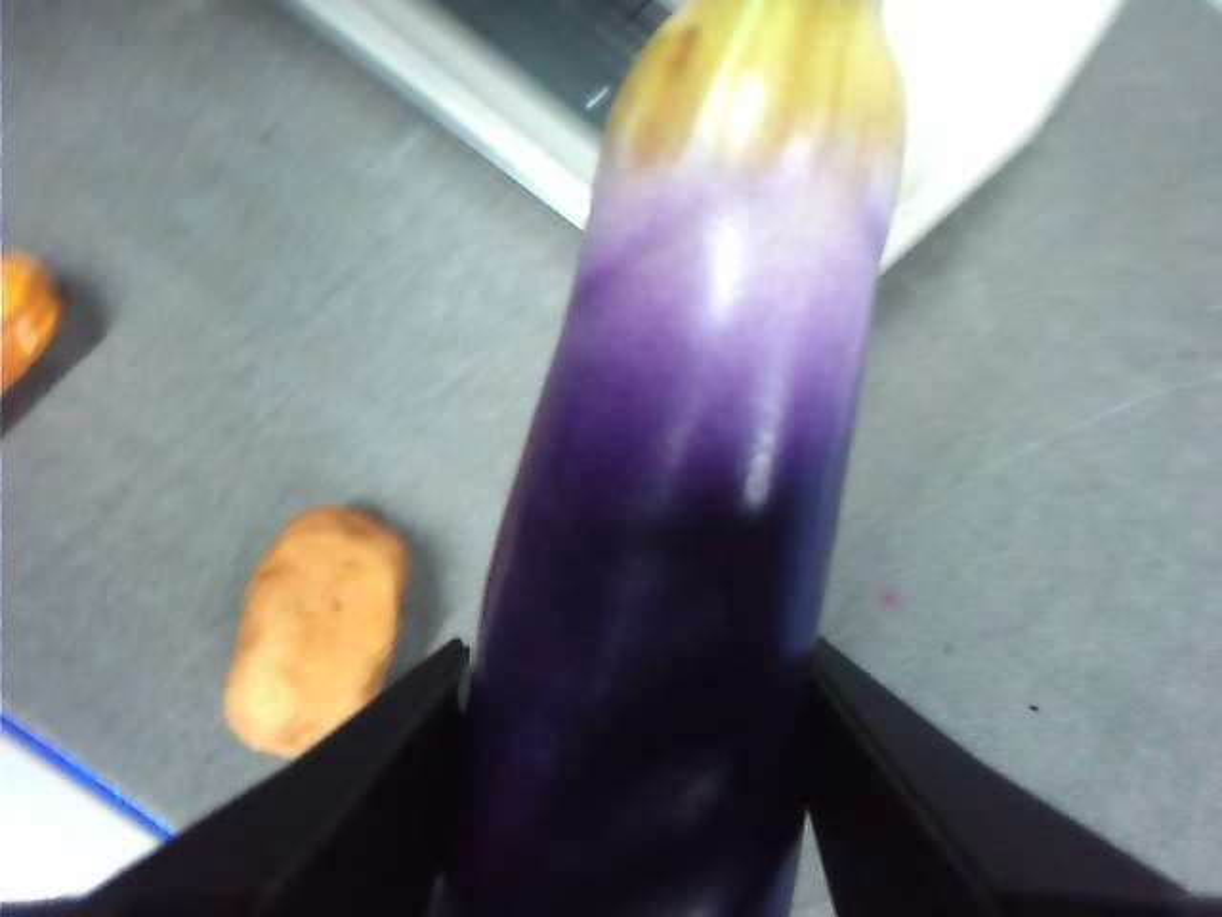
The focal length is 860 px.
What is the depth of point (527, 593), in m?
0.09
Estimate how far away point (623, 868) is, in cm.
8.2
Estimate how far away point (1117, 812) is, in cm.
42.2
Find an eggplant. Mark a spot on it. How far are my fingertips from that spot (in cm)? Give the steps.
Where the fingertips would meet: pixel (633, 662), depth ≈ 12.3 cm
Eggplant: pixel (659, 572), depth ≈ 8.5 cm
Ahead = object depth - fingertip depth = 8.5 - 12.3 = -3.8 cm
Right of the fingertips ≈ 0.2 cm
Down from the fingertips ≈ -1.8 cm
Straight-line distance = sqrt(ahead^2 + right^2 + down^2) = sqrt((-3.8)^2 + 0.2^2 + (-1.8)^2) = 4.2 cm
